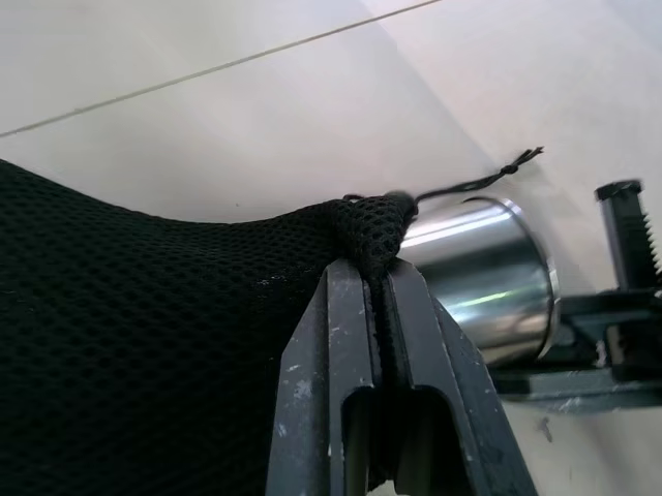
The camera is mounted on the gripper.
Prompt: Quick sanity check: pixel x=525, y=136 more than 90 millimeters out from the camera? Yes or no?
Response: yes

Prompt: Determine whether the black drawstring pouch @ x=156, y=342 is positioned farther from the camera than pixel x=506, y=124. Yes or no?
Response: no

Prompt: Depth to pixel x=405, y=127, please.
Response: In this image, the depth of pixel x=405, y=127 is roughly 191 millimeters.

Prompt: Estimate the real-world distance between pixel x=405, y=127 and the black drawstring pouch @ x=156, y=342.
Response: Measured in 3D, the distance from pixel x=405, y=127 to the black drawstring pouch @ x=156, y=342 is 149 millimeters.

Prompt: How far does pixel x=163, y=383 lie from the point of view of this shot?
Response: The distance between the lens and pixel x=163, y=383 is 81 millimeters.

